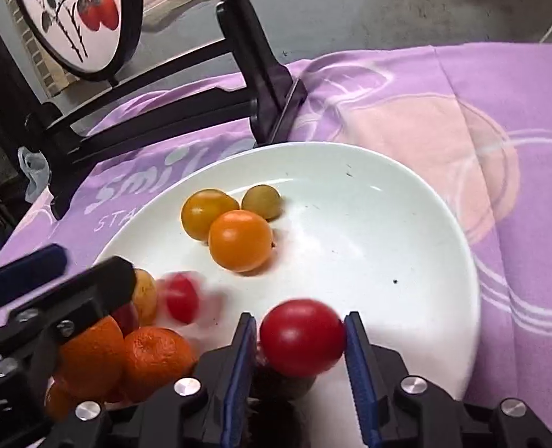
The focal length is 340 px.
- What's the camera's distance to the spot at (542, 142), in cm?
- 17.5 cm
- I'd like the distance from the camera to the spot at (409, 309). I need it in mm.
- 153 mm
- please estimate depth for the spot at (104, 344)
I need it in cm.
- 12.9 cm
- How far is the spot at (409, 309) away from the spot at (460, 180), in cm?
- 9.0 cm
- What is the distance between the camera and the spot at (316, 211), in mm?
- 221 mm
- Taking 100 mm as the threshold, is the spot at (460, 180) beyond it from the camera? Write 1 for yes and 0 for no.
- 1
